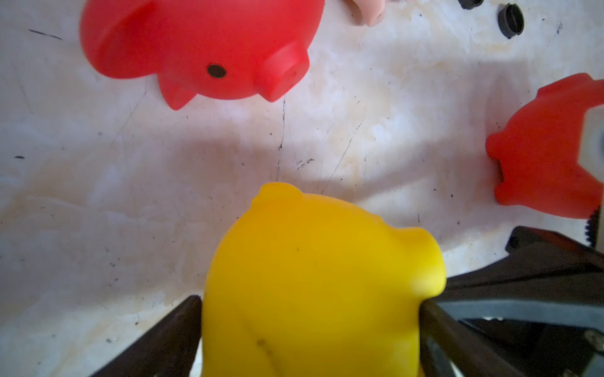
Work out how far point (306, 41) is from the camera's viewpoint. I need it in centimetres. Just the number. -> 10.3
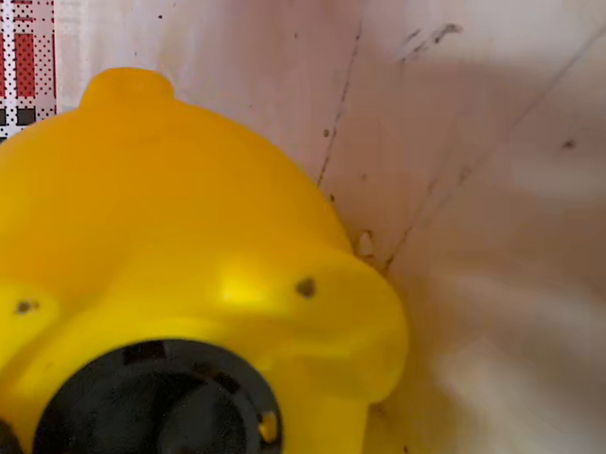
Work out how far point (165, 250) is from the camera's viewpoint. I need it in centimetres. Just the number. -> 8.3
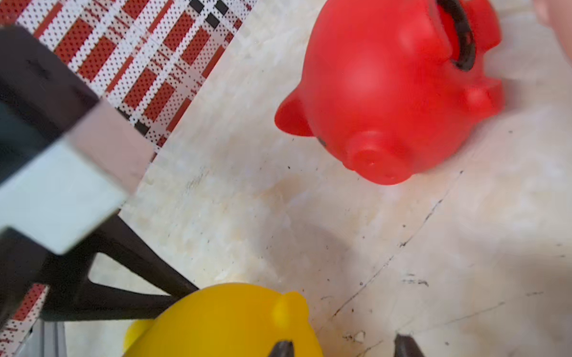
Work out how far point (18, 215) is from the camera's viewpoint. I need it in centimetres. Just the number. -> 9.4
